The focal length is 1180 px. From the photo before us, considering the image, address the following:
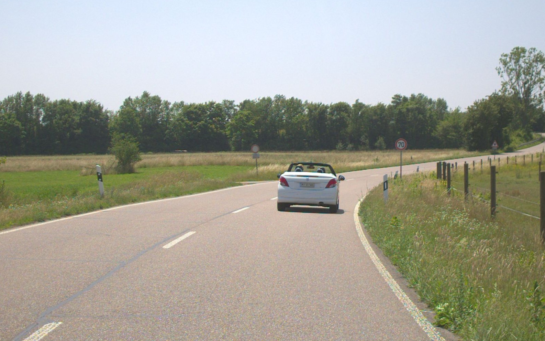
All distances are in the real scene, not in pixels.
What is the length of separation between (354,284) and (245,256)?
11.8ft

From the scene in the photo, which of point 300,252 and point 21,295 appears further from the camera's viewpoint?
point 300,252

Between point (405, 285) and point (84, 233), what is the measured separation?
28.5ft

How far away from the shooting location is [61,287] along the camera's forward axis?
13.0 m

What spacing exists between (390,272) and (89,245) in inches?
220

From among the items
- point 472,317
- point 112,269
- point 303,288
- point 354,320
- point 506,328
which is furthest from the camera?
point 112,269

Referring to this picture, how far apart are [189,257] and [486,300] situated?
7113 millimetres

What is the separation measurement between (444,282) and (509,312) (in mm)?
3137

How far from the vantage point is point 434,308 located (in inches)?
457

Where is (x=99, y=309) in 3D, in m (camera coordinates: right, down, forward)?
(-1.65, 1.31, 11.23)

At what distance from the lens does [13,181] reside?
40.3 metres

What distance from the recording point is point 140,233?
2131 centimetres

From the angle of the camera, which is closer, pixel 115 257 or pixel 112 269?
pixel 112 269

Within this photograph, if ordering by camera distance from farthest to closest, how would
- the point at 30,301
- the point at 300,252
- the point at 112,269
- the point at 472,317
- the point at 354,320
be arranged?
the point at 300,252 > the point at 112,269 > the point at 30,301 > the point at 354,320 > the point at 472,317

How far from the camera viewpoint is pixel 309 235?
2210 cm

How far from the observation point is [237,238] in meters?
20.8

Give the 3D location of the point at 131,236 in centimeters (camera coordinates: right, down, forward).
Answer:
(-245, 114, 2040)

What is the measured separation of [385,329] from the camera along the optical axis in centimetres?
1025

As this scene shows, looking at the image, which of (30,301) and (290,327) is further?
(30,301)

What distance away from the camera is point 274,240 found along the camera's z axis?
20465mm

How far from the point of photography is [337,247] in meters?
19.3

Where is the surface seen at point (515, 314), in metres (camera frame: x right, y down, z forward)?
(1.81, 1.06, 8.78)

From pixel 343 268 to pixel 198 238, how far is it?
5.47 metres
